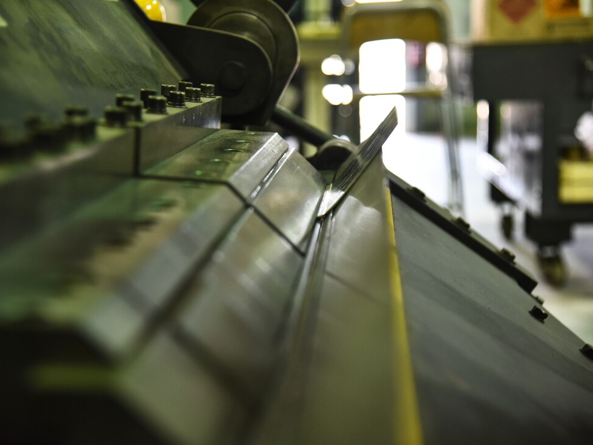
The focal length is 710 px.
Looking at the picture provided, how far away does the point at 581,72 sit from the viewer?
2.75 metres

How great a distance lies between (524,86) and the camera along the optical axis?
2822 mm

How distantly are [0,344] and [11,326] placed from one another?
13 mm

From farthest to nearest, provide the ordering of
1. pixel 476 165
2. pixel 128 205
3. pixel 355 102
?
pixel 476 165
pixel 355 102
pixel 128 205

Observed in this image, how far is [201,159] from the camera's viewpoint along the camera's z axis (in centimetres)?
76

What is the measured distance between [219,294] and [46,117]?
0.23 m

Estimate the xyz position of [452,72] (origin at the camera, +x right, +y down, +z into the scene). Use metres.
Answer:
(0.76, -0.73, 3.48)

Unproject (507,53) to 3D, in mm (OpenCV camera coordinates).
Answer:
(832, -666, 2815)

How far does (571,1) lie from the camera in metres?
2.82

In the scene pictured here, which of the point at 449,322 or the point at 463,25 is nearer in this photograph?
the point at 449,322

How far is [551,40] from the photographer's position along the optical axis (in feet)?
9.13

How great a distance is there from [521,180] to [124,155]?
2.86 metres

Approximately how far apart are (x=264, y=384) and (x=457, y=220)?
2.77 ft

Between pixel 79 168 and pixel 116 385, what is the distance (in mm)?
216

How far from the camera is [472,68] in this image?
2835 millimetres

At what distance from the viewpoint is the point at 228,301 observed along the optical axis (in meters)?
0.50

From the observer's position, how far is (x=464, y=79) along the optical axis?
391 centimetres

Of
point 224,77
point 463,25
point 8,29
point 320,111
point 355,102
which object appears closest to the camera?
point 8,29

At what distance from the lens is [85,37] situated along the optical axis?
869 mm

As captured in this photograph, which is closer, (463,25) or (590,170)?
(590,170)

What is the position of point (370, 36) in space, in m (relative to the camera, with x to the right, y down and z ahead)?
(0.35, -0.87, 3.33)

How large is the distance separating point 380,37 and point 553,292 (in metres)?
1.42

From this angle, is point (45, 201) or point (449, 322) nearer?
point (45, 201)
